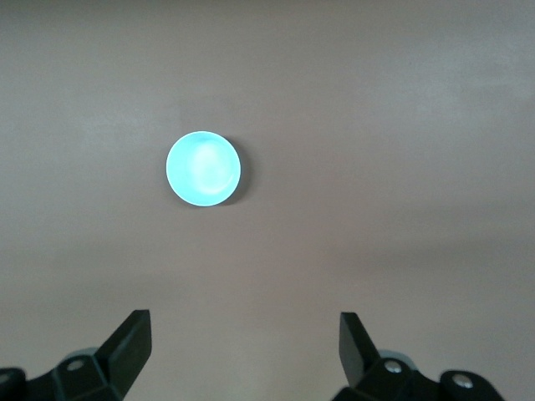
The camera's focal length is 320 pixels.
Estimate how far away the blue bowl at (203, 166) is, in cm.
52.1
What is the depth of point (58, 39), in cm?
53.9
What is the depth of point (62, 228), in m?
0.59
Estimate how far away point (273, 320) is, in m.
0.60
